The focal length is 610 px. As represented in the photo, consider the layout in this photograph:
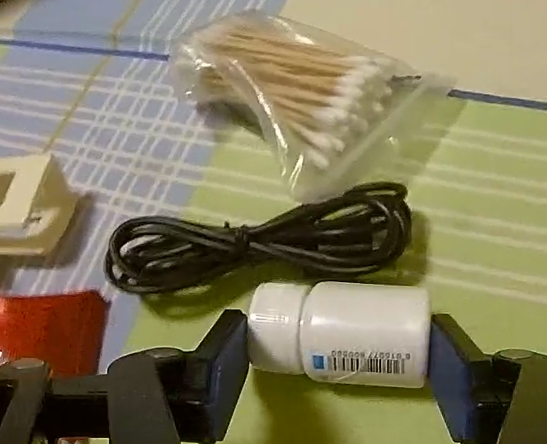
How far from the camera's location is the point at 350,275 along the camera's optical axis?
7.20 inches

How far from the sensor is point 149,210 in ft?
0.72

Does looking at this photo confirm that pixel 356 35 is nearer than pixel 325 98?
No

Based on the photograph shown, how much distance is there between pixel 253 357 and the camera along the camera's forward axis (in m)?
0.15

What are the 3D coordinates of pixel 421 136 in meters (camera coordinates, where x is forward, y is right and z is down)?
(0.211, 0.052, -0.030)

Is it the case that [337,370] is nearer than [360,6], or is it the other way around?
[337,370]

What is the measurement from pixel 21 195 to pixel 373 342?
0.13 metres

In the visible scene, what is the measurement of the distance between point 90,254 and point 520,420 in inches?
6.80

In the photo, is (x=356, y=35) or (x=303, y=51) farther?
(x=356, y=35)

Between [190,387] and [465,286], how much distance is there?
4.18 inches

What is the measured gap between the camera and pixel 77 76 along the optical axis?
26.8 centimetres

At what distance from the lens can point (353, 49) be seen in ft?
0.71

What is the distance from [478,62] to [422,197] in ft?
0.21

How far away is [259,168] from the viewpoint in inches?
8.63

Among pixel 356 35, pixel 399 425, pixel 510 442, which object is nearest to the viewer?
pixel 510 442

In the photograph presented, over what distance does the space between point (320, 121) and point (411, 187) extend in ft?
0.12

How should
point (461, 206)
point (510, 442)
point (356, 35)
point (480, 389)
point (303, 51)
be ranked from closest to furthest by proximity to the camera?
1. point (510, 442)
2. point (480, 389)
3. point (461, 206)
4. point (303, 51)
5. point (356, 35)

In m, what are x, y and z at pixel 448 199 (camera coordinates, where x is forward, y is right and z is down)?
(0.197, 0.057, -0.007)

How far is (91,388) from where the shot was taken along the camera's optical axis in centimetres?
9.6

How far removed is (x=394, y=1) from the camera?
24.8cm

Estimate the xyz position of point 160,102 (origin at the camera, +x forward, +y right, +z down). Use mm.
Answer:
(247, -47, -48)

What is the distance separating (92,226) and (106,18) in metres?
0.12

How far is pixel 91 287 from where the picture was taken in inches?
8.22
